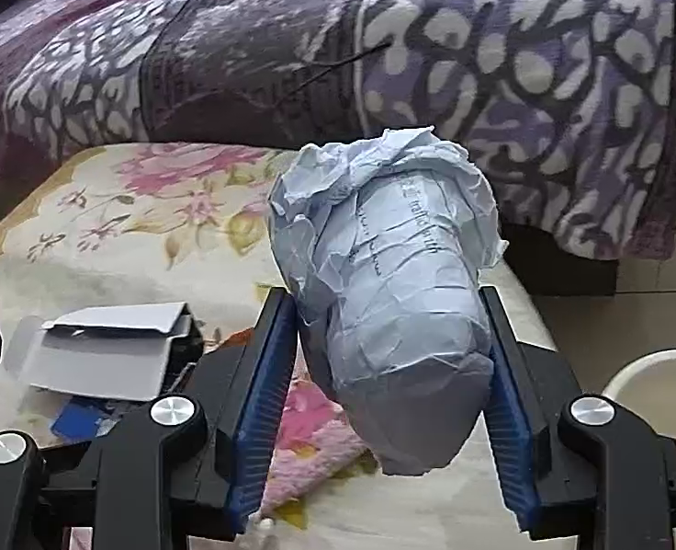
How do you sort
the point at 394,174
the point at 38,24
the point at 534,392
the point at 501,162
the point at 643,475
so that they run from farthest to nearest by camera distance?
1. the point at 38,24
2. the point at 501,162
3. the point at 394,174
4. the point at 534,392
5. the point at 643,475

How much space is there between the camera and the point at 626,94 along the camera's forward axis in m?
0.381

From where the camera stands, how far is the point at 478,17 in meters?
0.425

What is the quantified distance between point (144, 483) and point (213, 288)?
0.325 metres

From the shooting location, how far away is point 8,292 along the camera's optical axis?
1.515ft

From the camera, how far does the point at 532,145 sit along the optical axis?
431 millimetres

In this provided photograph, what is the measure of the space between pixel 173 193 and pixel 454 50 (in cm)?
27.6

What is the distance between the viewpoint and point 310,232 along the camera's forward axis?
117 mm

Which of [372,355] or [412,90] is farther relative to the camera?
[412,90]

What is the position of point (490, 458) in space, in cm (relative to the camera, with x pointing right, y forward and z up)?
(7.2, 26.2, -9.2)

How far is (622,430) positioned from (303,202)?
0.076 m

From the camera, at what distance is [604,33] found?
1.253ft

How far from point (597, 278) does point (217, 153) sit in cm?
43.0

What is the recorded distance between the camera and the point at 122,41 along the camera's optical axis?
0.621m

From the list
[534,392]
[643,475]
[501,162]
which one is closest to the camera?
[643,475]

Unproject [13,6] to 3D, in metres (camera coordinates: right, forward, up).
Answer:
(-0.991, 1.344, 0.732)

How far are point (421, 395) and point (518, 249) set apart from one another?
530mm

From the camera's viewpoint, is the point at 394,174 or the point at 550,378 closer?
the point at 550,378

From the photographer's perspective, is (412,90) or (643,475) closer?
(643,475)

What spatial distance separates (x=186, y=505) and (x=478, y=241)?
0.260 ft

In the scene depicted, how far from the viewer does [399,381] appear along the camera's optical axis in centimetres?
9.5

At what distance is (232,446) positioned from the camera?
81mm

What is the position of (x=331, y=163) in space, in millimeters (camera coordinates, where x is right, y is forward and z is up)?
(-2, 121, 24)
